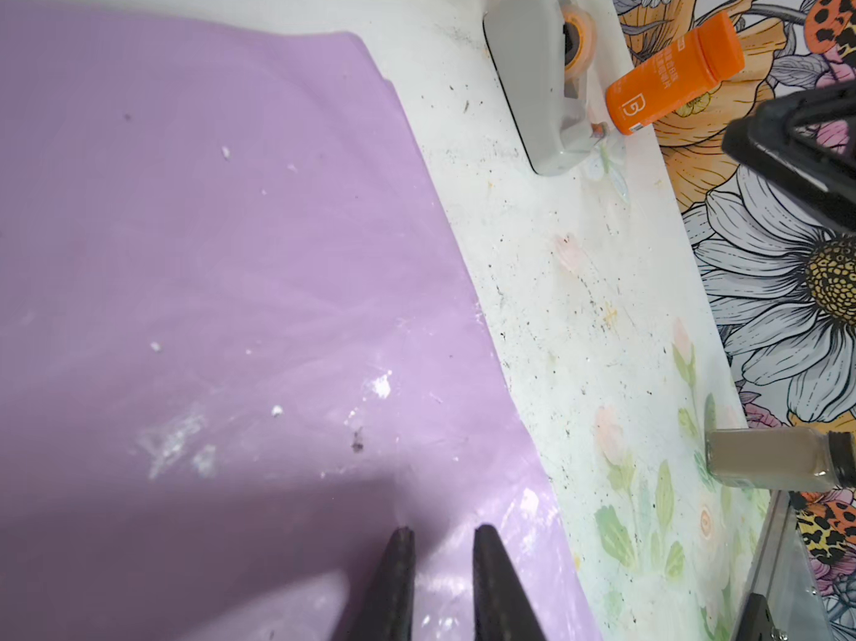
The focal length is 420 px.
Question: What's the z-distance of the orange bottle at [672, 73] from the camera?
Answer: 38.2 cm

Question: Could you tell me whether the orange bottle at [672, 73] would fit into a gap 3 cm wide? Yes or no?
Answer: No

